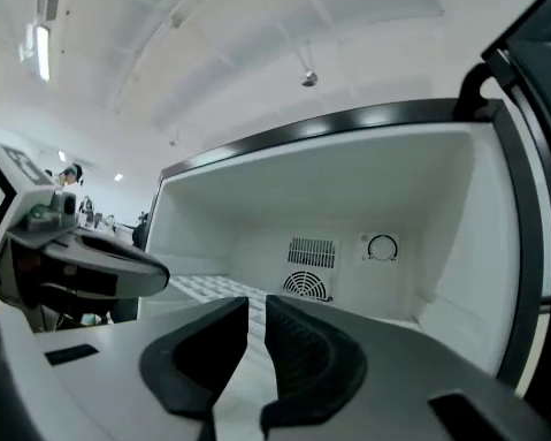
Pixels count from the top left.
Estimate the camera's range to the round fan vent near column 310, row 284. Give it in cm. Answer: ~29.8 centimeters
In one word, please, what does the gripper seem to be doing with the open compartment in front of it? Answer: Reaching
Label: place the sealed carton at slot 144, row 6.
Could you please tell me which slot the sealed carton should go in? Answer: The sealed carton should go in slot 144.
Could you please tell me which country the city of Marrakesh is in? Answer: Morocco
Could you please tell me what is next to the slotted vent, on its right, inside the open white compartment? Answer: A round, black-ringed fitting
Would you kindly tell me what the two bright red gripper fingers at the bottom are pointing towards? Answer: The gripper fingers are actually black, not red, and they point towards the open white compartment.
